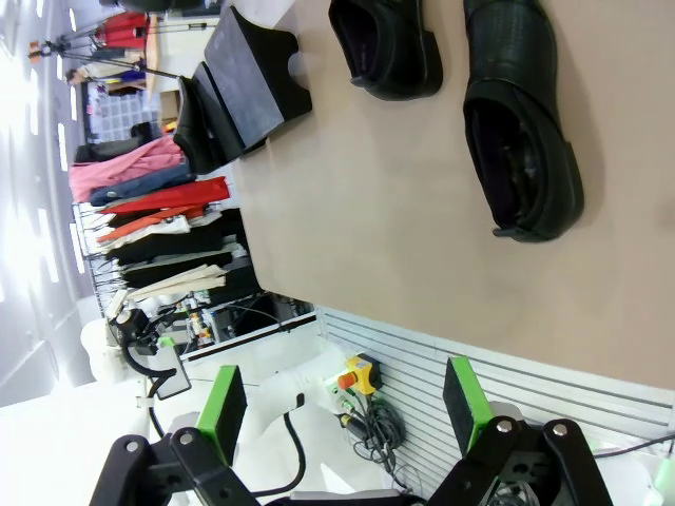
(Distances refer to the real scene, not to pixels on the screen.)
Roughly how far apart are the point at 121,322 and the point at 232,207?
5.101 ft

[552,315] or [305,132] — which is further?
[305,132]

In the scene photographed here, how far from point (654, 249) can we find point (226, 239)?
2.126 m

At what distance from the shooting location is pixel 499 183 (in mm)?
300

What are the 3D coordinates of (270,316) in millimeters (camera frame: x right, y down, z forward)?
(-653, 554, 3633)

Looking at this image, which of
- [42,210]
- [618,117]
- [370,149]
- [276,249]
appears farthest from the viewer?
[42,210]

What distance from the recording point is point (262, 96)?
2.048 ft

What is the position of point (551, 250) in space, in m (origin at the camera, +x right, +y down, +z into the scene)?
(0.208, -0.009, 0.335)

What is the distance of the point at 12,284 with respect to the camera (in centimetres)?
285.3

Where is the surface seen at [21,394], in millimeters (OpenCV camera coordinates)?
(-2844, 1217, 2426)

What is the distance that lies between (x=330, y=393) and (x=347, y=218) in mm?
582

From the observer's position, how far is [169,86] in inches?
141.55

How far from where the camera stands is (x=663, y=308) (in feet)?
0.786

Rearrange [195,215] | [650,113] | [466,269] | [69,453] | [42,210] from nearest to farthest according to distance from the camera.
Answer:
[650,113], [466,269], [69,453], [195,215], [42,210]

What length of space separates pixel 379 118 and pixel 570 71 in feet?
0.922

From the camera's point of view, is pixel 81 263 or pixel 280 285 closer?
pixel 280 285

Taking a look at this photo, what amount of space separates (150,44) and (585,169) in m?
3.386

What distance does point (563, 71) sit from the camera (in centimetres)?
26.8

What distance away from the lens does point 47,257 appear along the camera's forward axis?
4.237 metres

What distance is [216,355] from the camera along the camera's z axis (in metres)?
1.261

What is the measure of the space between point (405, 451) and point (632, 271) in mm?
844

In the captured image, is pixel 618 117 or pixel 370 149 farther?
pixel 370 149

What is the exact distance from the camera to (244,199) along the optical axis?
1.083 meters
